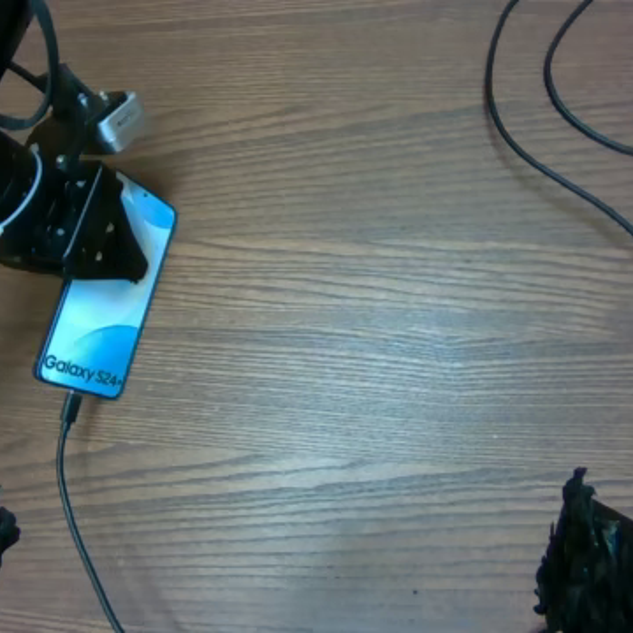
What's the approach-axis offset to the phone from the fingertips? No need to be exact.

29 centimetres.

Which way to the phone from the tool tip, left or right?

Left.

